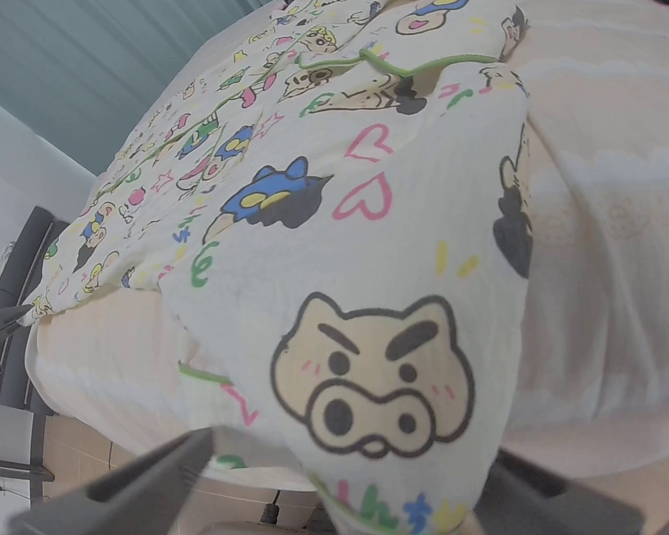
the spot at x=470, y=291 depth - 66mm
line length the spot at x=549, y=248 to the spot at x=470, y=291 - 34mm
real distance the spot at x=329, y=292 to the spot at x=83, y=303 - 246mm
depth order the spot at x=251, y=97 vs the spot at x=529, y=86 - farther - The spot at x=251, y=97
